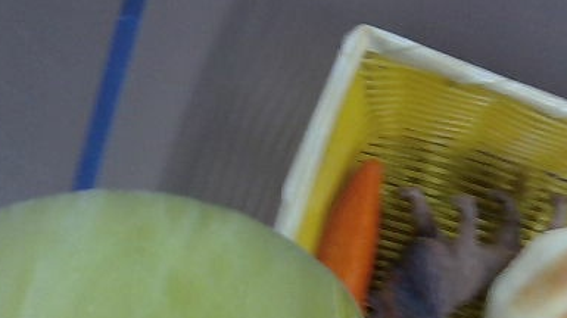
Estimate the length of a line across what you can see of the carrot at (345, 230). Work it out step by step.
Actual span ≈ 2.6 cm
Opposite edges: (325, 227), (377, 236)
Span in pixels = √((377 - 325)² + (236 - 227)²) = 53 px
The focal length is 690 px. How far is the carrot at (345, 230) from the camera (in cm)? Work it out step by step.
Distance = focal length × actual span / span in pixels = 690 × 2.6 / 53 = 33.8 cm
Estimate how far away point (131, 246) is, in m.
0.11
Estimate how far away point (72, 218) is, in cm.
11.5
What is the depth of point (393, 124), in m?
0.34
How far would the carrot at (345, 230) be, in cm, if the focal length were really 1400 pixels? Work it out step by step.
Distance = focal length × actual span / span in pixels = 1400 × 2.6 / 53 = 68.7 cm
